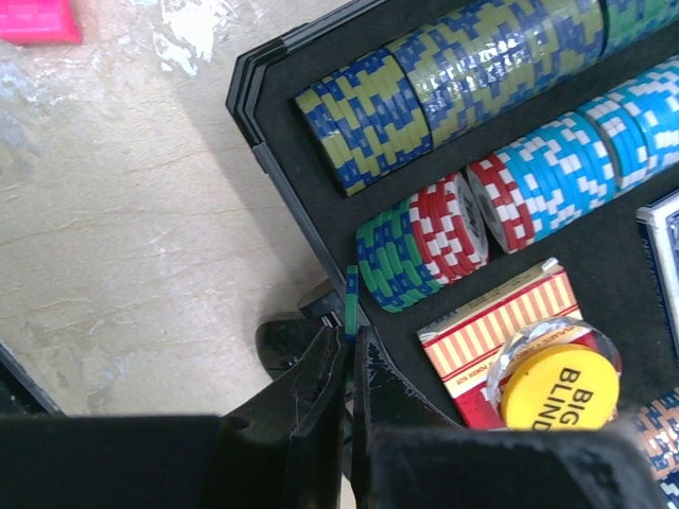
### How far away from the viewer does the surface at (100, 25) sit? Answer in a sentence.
Measured from the camera, the surface at (100, 25) is 18.8 cm away.

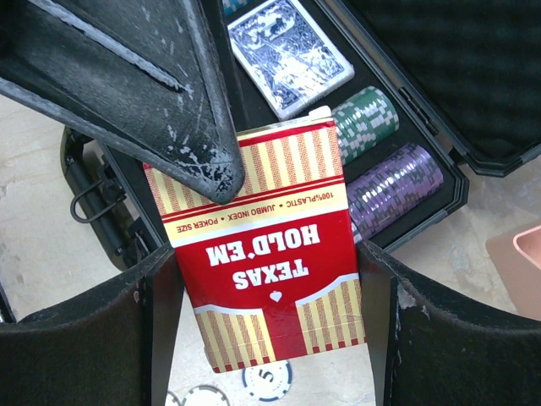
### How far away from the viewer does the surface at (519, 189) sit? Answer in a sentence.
Measured from the camera, the surface at (519, 189) is 29.5 cm away.

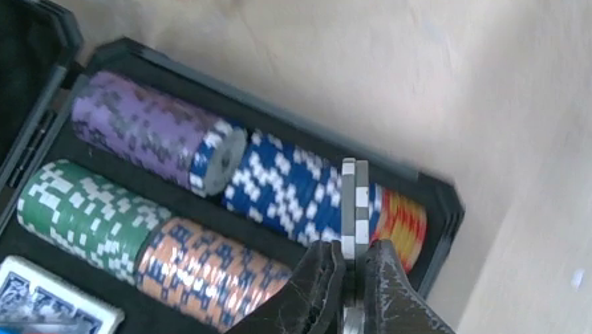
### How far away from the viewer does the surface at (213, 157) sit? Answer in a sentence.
Measured from the camera, the surface at (213, 157) is 27.2 cm away.

